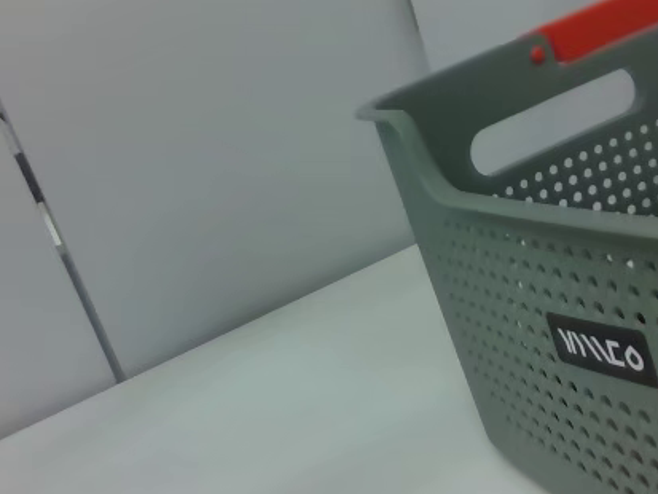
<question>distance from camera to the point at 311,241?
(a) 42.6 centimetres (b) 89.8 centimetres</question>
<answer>b</answer>
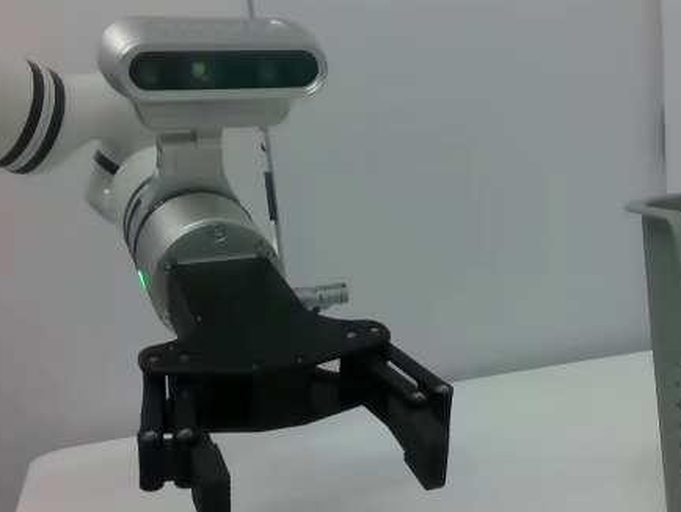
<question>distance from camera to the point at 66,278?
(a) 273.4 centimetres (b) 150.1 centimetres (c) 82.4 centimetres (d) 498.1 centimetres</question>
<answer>c</answer>
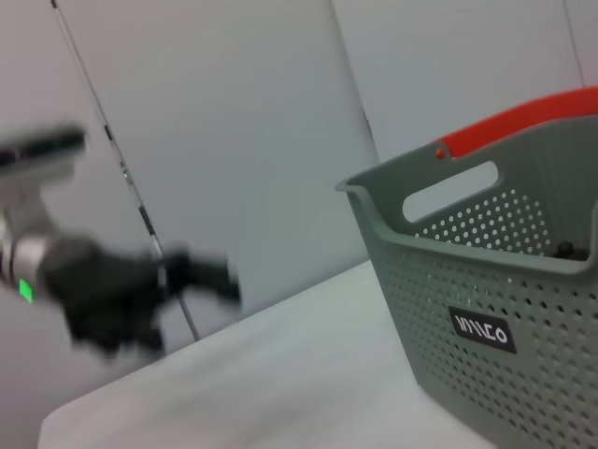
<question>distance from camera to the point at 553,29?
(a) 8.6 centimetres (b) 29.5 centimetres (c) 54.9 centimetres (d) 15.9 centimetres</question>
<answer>c</answer>
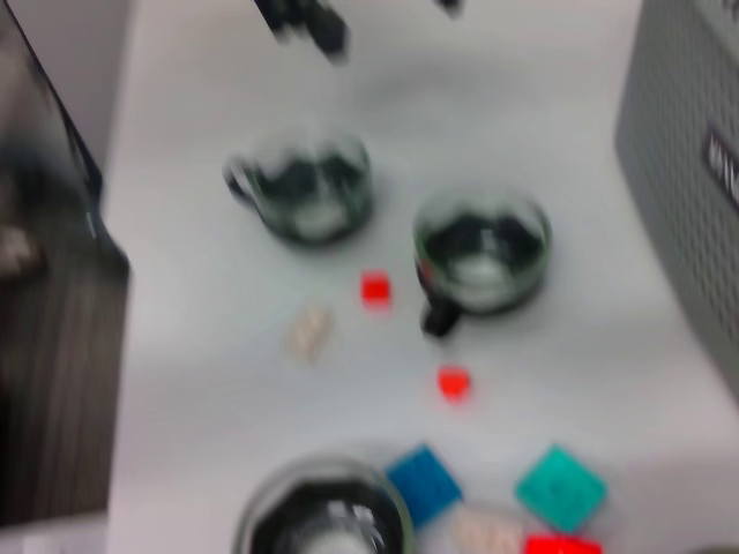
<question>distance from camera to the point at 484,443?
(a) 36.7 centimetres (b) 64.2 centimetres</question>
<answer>a</answer>
